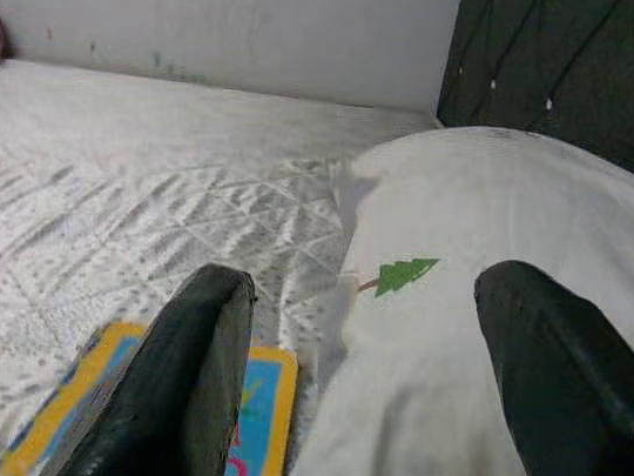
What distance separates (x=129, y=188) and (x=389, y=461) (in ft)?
1.914

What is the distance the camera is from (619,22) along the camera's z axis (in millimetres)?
582

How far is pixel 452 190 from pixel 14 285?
0.416 m

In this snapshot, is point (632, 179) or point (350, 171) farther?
point (350, 171)

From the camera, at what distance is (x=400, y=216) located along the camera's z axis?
40.0cm

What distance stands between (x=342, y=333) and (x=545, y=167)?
0.238 m

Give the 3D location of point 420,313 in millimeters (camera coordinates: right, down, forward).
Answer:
(63, 46, 288)

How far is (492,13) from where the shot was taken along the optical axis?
1.022 meters

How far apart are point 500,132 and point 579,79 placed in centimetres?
22.0

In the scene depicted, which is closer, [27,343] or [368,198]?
[27,343]

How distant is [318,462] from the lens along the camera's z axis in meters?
0.258

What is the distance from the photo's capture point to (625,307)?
25.4 cm

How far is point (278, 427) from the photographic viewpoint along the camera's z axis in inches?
13.83

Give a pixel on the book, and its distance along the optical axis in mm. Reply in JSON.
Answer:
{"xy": [254, 416], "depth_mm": 357}

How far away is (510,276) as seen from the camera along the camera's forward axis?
0.091m

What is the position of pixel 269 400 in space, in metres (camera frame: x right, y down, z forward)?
(-0.037, 0.126, 0.373)

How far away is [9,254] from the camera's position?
0.516 m
